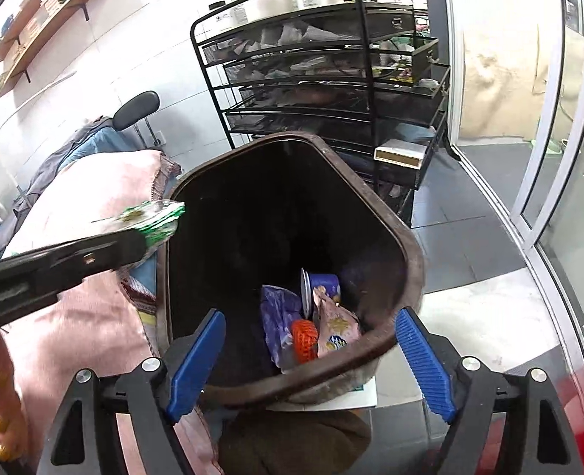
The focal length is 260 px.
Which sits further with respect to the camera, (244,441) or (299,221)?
(299,221)

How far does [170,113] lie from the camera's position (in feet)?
3.807

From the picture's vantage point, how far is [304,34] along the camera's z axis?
1.240ft

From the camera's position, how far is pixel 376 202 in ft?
0.683

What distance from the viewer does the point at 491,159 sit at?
109.8cm

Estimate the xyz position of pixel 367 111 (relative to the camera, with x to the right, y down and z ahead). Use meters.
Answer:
(0.146, -0.251, 0.458)

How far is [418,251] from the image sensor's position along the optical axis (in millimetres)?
166

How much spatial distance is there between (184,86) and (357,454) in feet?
5.041

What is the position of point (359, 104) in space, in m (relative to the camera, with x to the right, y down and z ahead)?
(0.132, -0.270, 0.466)

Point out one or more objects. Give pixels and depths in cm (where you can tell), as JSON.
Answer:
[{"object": "pink packet", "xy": [335, 324], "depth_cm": 37.0}, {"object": "blue cup", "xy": [328, 281], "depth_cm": 43.4}, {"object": "purple bag", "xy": [278, 309], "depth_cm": 43.2}, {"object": "wrapper", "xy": [153, 220], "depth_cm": 13.0}, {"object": "orange net", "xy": [304, 338]}]

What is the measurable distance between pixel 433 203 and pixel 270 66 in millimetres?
876

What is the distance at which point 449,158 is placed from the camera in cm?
119.0

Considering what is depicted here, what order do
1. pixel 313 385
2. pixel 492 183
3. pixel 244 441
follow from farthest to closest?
pixel 492 183 > pixel 244 441 > pixel 313 385

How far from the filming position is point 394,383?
60.4 centimetres

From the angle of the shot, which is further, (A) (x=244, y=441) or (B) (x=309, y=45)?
(B) (x=309, y=45)

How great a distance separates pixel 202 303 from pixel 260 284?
0.205m

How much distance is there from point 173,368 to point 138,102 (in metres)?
1.361

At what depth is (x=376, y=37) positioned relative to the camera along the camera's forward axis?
1.096 feet
